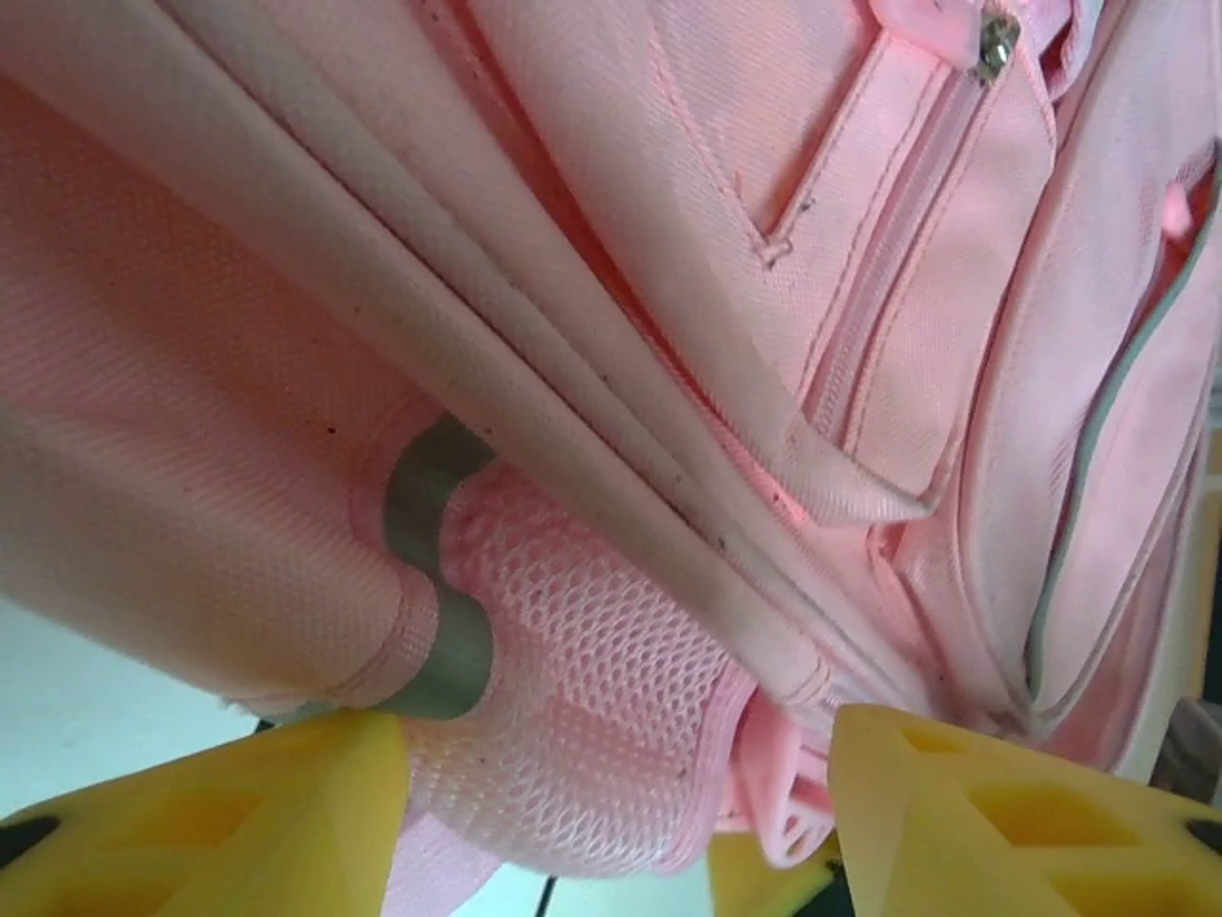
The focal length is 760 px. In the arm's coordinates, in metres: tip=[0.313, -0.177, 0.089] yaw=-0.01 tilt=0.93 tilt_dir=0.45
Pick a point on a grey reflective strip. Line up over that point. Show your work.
Grey reflective strip: pixel (443, 457)
Going straight down, the gripper lands at: (560, 715)
Error right in the picture ≈ -0.013 m
Error up in the picture ≈ 0.035 m
Picture right, in the arm's axes = (cos(yaw), sin(yaw)) = (cos(-0.01), sin(-0.01)) = (1.000, -0.010)
Picture up, in the arm's axes = (-sin(yaw), cos(yaw)) = (0.010, 1.000)
Move = error right × picture right + error up × picture up = -0.013 × (1.000, -0.010) + 0.035 × (0.010, 1.000) = (-0.013, 0.035) m
New position = tip + move = (0.313, -0.177) + (-0.013, 0.035) = (0.300, -0.142) m
Length of the move = √((-0.013)² + 0.035²) = 0.037 m
Lined up before moving (within 0.02 m)? 0.037 ≥ 0.02, so no
